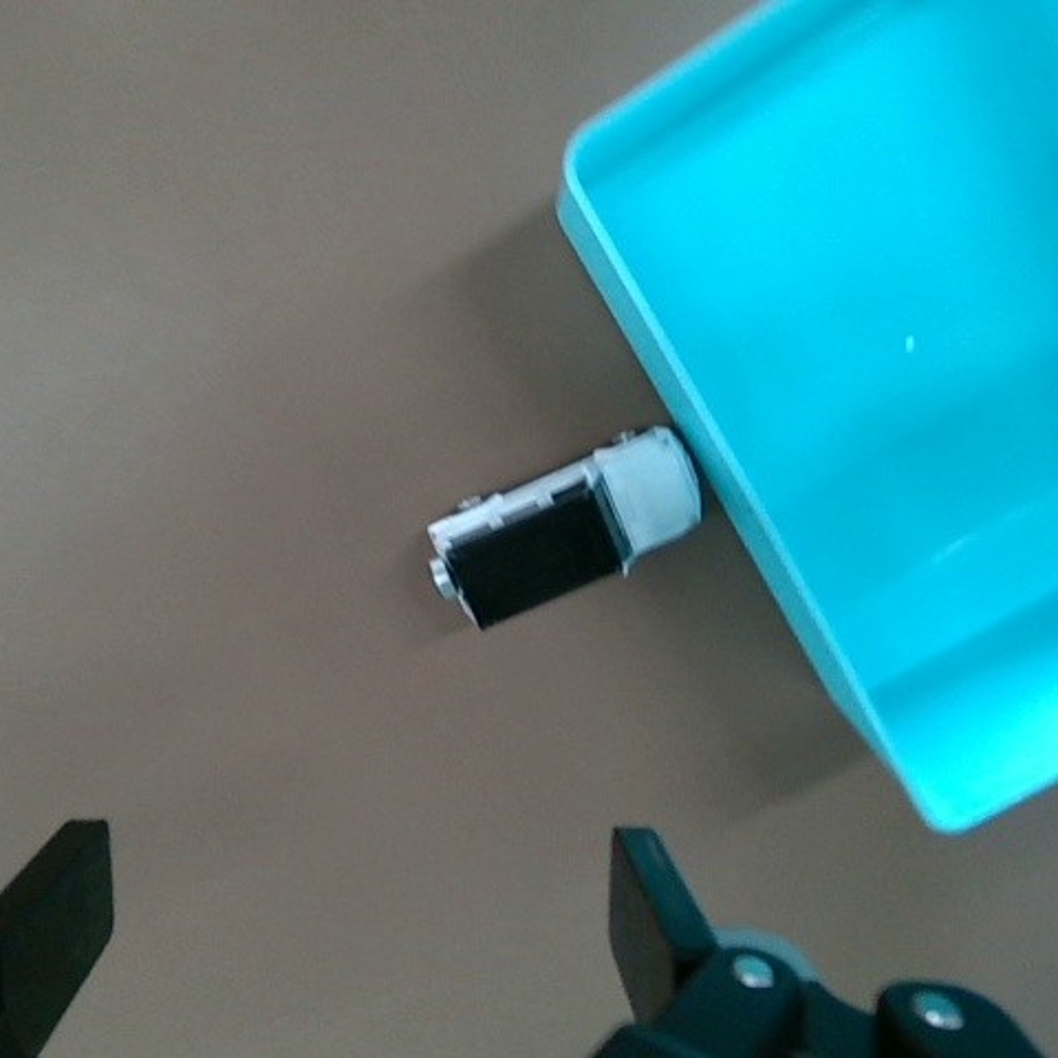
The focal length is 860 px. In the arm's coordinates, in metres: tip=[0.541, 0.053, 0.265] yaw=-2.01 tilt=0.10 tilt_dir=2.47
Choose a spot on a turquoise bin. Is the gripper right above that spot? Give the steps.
Turquoise bin: at (847, 225)
Spot straight below the gripper: (409, 537)
Gap right in the picture ≈ 0.204 m
Gap up in the picture ≈ 0.147 m
Picture right, in the arm's axes = (cos(yaw), sin(yaw)) = (cos(-2.01), sin(-2.01)) = (-0.425, -0.905)
Picture up, in the arm's axes = (-sin(yaw), cos(yaw)) = (0.905, -0.425)
Move = gap right * picture right + gap up * picture up = 0.204 * (-0.425, -0.905) + 0.147 * (0.905, -0.425) = (0.046, -0.247) m
Target = tip + move = (0.541, 0.053) + (0.046, -0.247) = (0.587, -0.194) m
Distance to move = sqrt(0.046^2 + (-0.247)^2) = 0.251 m
Lined up (within 0.02 m)? 0.251 >= 0.02, so no
